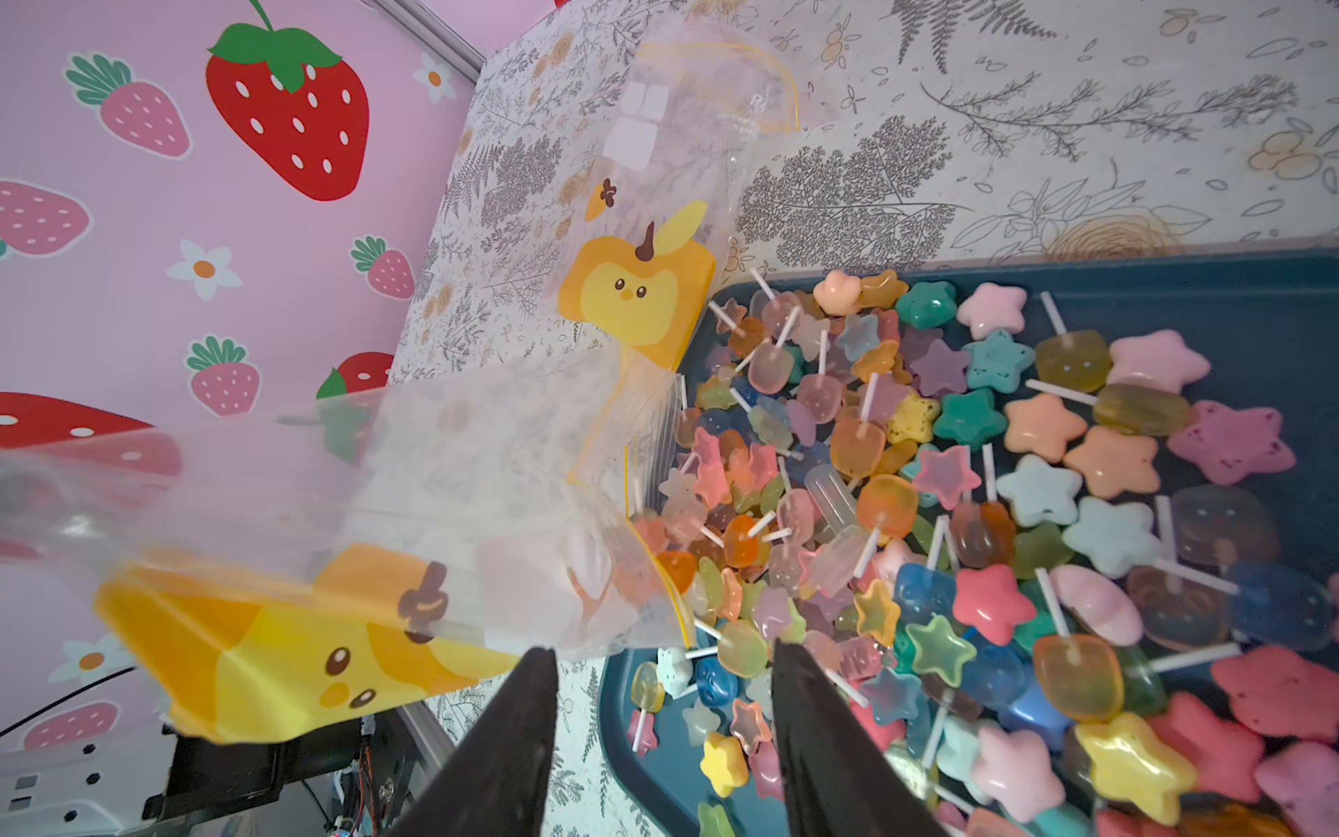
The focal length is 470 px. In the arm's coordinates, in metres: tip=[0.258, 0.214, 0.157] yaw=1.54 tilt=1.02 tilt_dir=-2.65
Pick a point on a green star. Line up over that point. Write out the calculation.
Green star: pixel (969, 423)
Spot straight below the gripper: (861, 644)
Gap right in the picture: about 0.052 m
Gap up in the picture: about 0.075 m
Picture right, in the arm's axes = (cos(yaw), sin(yaw)) = (cos(1.54), sin(1.54)) = (0.031, 1.000)
Picture up, in the arm's axes = (-sin(yaw), cos(yaw)) = (-1.000, 0.031)
Move = gap right * picture right + gap up * picture up = 0.052 * (0.031, 1.000) + 0.075 * (-1.000, 0.031) = (-0.073, 0.054) m
Target = tip + move = (0.258, 0.214) + (-0.073, 0.054) = (0.185, 0.268) m
Distance to move = sqrt((-0.073)^2 + 0.054^2) = 0.091 m
Lined up to begin with (within 0.02 m)? 0.091 >= 0.02, so no
